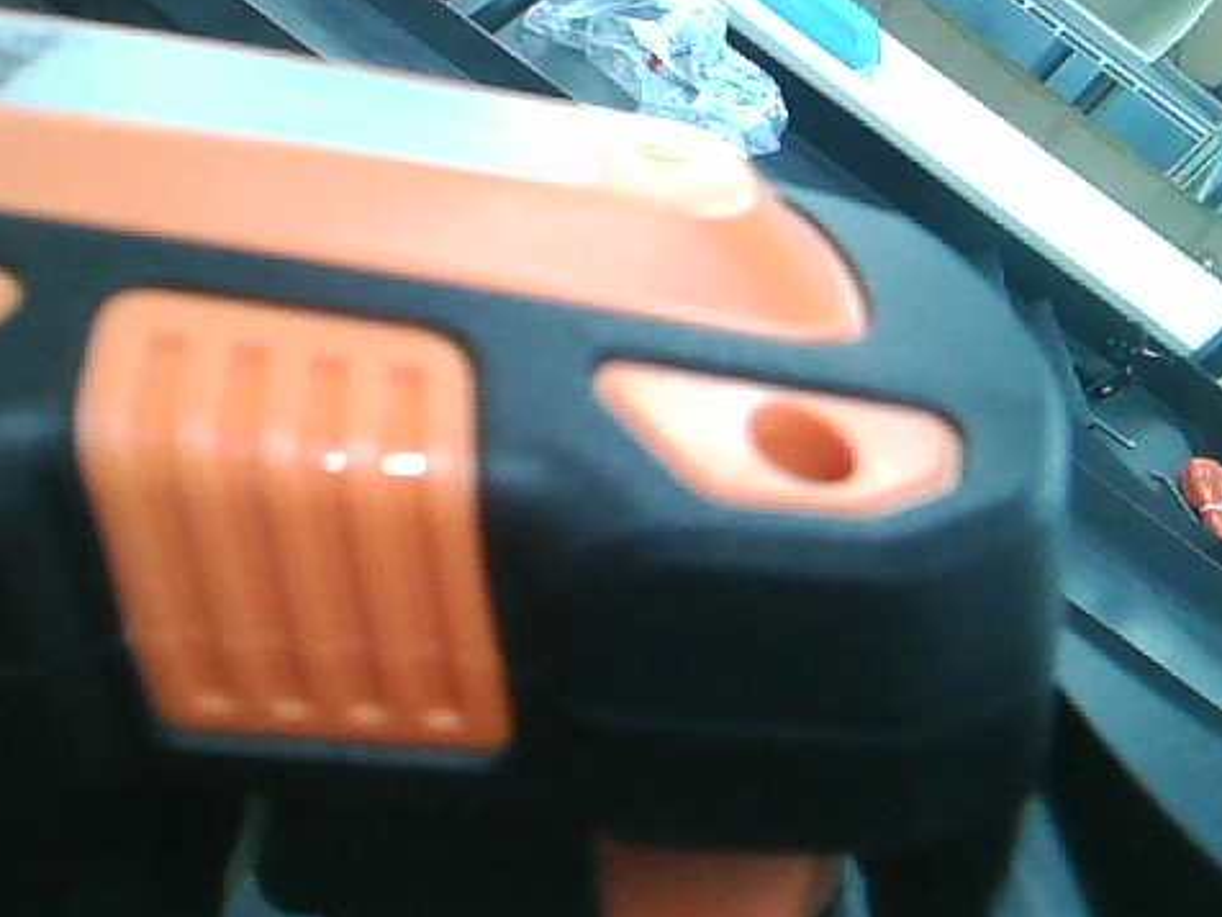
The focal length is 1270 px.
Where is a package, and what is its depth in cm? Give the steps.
Location: (653, 37)
Edge pixels: (545, 2), (779, 93)
Size in pixels = √((779 - 545)² + (93 - 2)²) = 251 px
Physical size ≈ 31.0 cm
Distance = focal length × physical size / size in pixels = 1270 × 31.0 / 251 = 156.9 cm
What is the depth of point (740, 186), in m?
0.08
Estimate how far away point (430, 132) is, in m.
0.09
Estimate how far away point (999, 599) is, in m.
0.06
